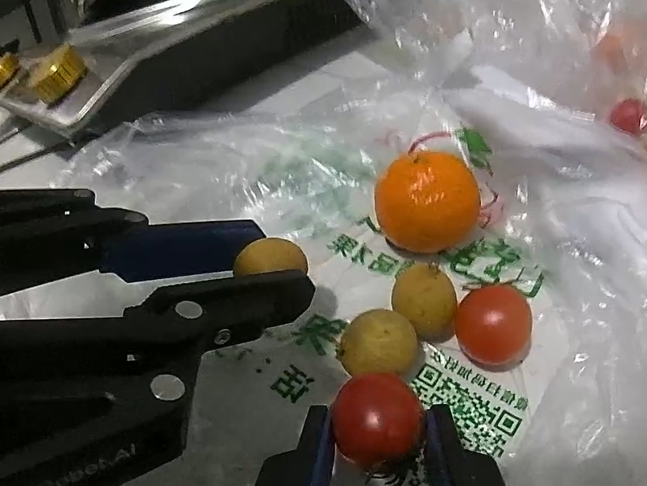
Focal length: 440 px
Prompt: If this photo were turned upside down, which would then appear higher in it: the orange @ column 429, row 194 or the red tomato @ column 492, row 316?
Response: The red tomato

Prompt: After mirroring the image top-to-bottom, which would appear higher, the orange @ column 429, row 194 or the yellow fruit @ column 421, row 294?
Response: The yellow fruit

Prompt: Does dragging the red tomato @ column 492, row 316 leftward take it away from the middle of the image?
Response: No

